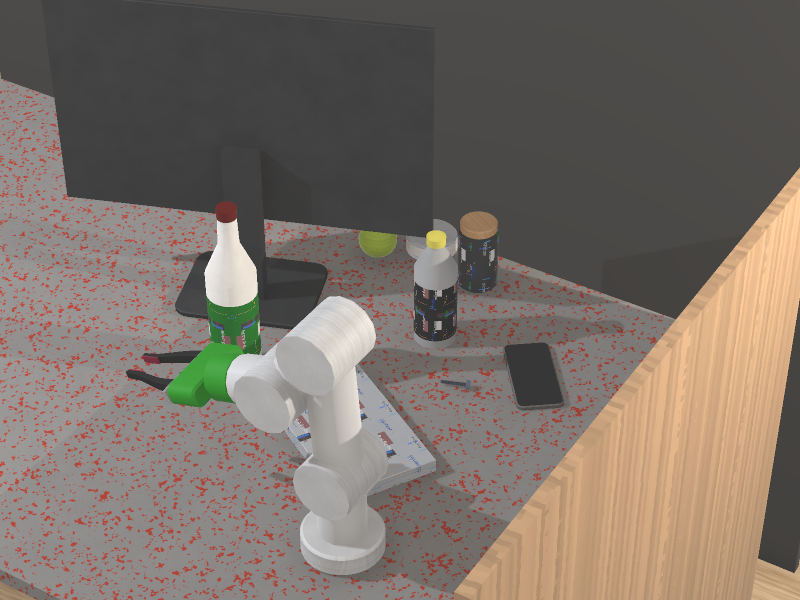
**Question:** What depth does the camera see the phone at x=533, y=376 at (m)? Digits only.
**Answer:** 2.84

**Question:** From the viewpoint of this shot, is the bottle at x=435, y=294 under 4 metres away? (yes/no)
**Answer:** yes

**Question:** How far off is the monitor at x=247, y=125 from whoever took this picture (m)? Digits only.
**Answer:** 2.83

